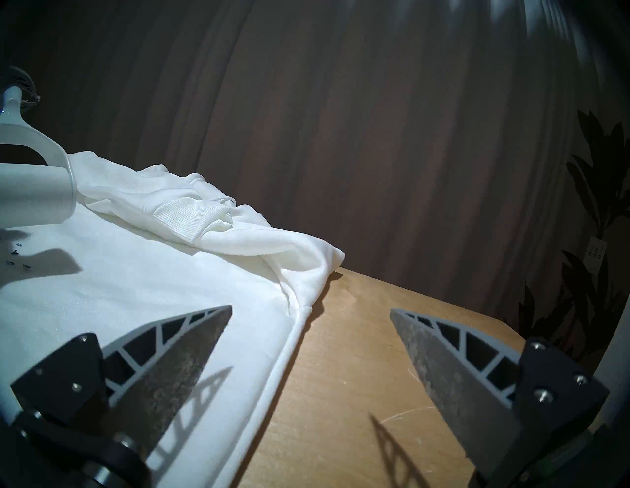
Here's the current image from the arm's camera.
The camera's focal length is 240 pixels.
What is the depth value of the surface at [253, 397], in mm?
110 mm.

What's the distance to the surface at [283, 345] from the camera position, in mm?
155 mm.

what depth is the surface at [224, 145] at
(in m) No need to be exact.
1.02 m.

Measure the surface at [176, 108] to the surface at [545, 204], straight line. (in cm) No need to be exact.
167 cm.

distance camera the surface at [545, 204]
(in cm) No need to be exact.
83 cm.

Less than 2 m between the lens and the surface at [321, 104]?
Yes.

